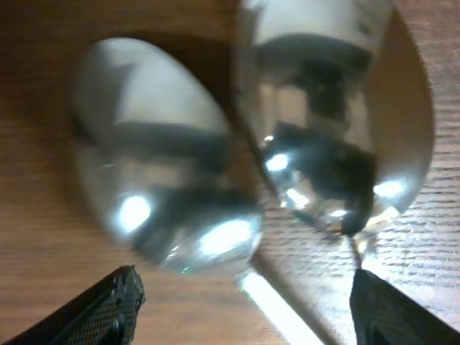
- how far left or right do the fingers have to go to be in line with the spoon near <174, 210>
Use a full sentence.
- I need to move sideways to line up with the spoon near <174, 210>, and the move is 1.7cm to the left.
- Is it an upward or downward move in the gripper's image to point at the spoon near <174, 210>? Use a full sentence.
- In the camera picture, the vertical way to aim at the spoon near <174, 210> is up.
